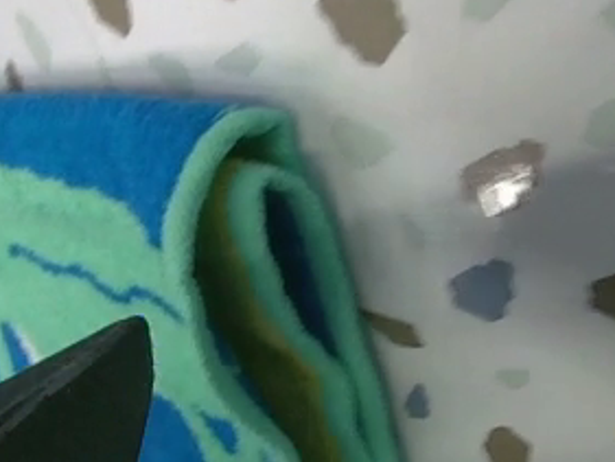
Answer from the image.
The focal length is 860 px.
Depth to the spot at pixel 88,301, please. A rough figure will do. about 0.26 m
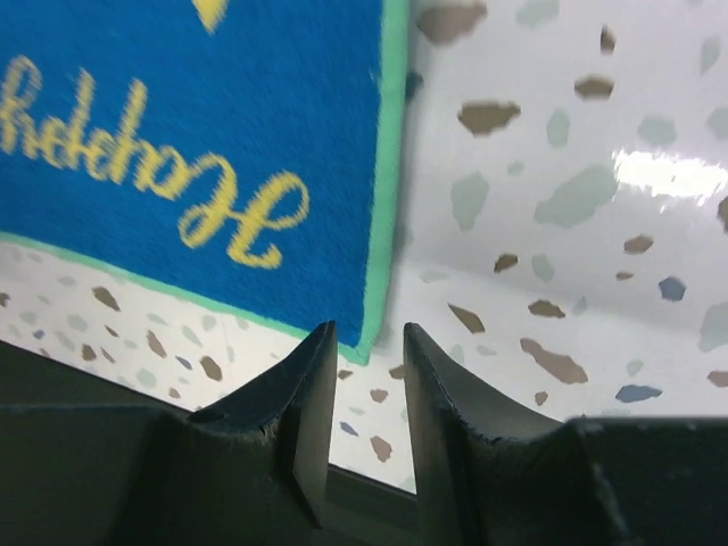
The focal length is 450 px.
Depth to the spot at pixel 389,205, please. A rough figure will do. about 0.16 m
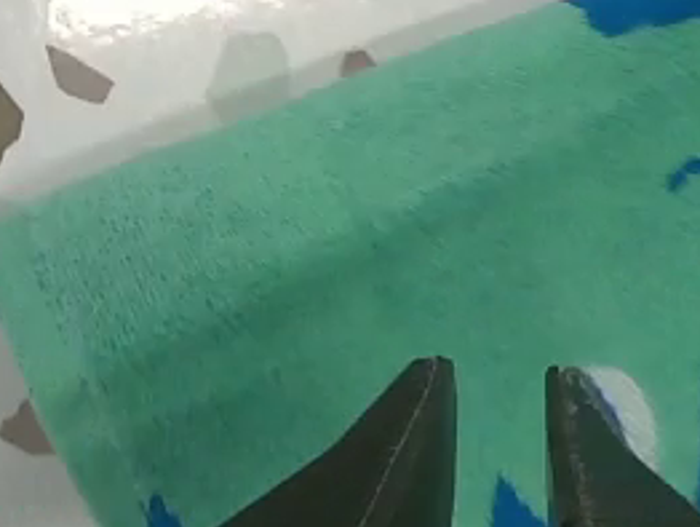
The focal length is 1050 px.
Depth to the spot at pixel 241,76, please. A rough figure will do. about 0.22 m
